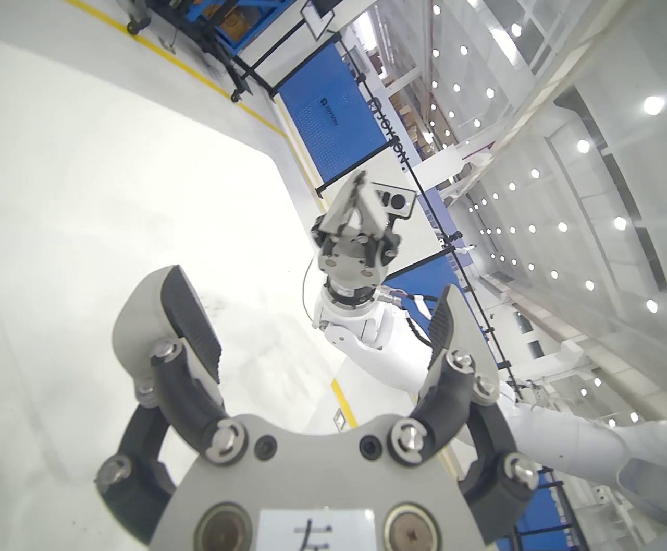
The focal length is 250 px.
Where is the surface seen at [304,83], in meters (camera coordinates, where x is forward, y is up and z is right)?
(2.912, 2.297, -0.234)

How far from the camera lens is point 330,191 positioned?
316.1 cm

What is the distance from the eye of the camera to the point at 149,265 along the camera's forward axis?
28.3 cm

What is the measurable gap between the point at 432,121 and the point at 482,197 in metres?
2.377

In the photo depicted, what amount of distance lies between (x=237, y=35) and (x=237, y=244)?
3.041 metres

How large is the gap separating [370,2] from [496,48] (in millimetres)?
3658

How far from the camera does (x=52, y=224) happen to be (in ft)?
0.701

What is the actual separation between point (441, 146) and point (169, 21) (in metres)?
6.464

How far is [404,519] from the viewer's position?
0.164 feet

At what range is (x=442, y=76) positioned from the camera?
589.8cm

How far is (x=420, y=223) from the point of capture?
279.0cm

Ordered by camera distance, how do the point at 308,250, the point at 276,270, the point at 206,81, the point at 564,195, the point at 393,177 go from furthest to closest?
the point at 564,195, the point at 393,177, the point at 206,81, the point at 308,250, the point at 276,270

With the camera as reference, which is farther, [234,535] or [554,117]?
[554,117]

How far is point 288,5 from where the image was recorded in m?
2.038

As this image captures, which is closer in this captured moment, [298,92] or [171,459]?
[171,459]

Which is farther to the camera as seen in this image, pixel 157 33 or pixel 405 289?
pixel 405 289

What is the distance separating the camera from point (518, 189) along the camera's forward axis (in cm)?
583.9

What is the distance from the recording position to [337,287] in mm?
287

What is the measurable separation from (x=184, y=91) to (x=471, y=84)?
6.454 meters

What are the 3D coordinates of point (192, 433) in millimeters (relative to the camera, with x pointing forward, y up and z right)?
(61, -40, -33)

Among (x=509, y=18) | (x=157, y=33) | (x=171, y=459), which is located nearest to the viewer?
(x=171, y=459)

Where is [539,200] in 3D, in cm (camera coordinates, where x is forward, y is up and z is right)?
(542.7, 171.0, 491.1)

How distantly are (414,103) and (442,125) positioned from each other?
2.999 ft
